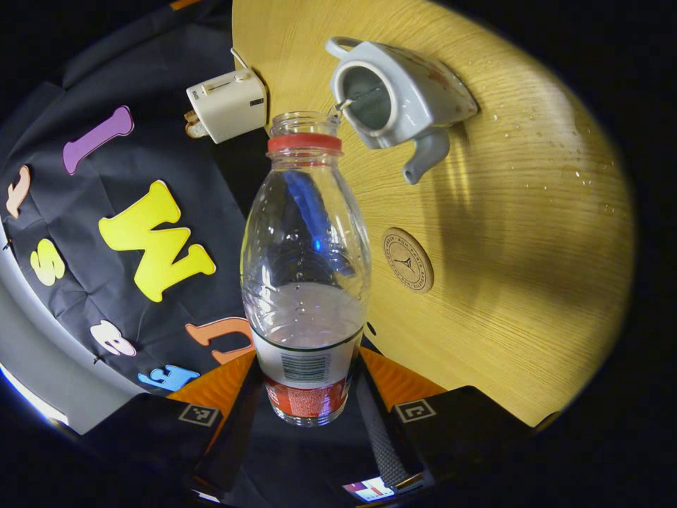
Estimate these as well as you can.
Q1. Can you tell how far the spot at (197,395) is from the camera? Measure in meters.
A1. 0.069 m or so.

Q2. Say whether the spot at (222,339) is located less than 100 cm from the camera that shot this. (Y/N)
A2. Y

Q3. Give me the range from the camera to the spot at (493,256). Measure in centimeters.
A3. Approximately 15.6 cm.

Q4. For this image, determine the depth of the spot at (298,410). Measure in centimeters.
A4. Roughly 10.6 cm from the viewpoint.

